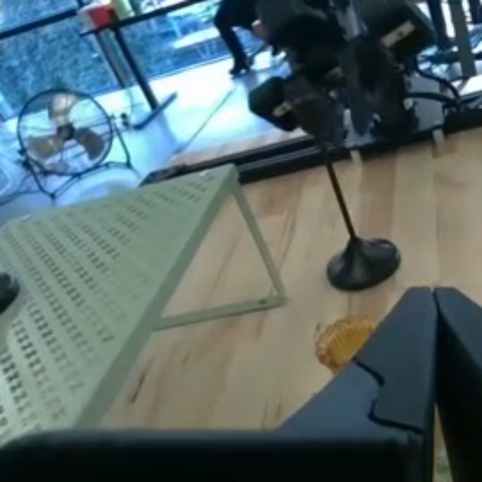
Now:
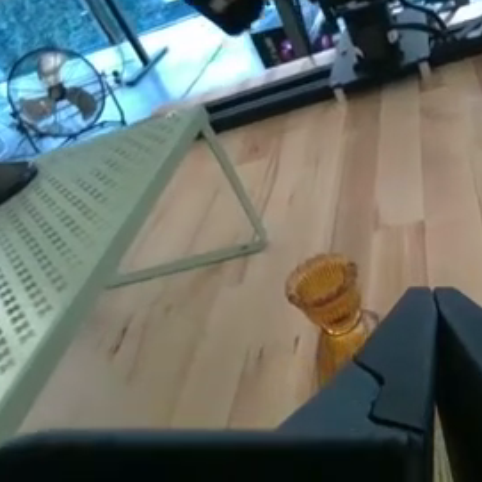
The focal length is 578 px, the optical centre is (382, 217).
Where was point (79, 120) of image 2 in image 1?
[85, 159]
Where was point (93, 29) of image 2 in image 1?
[103, 71]
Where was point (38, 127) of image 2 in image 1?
[44, 164]
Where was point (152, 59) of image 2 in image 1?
[160, 104]
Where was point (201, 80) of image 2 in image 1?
[208, 126]
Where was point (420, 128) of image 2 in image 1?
[434, 193]
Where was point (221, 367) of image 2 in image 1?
[239, 420]
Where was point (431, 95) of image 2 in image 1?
[444, 161]
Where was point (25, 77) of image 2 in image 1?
[35, 115]
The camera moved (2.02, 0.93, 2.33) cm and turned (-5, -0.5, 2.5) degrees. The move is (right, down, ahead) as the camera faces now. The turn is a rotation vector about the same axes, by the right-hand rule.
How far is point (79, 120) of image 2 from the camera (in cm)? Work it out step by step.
Same point in image 1: (85, 159)
Lens distortion: small
With the camera's turn undone = (85, 159) rotated by (5, 0.5, -2.5) degrees = (85, 121)
Disparity in x = 85 - 79 = 6 px, too small to triangulate
Depth by eye ≈ 373.9 cm
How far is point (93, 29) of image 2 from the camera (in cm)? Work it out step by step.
Same point in image 1: (103, 71)
Lens distortion: small
With the camera's turn undone = (103, 71) rotated by (5, 0.5, -2.5) degrees = (95, 29)
Disparity in x = 95 - 93 = 2 px, too small to triangulate
Depth by eye ≈ 438.5 cm
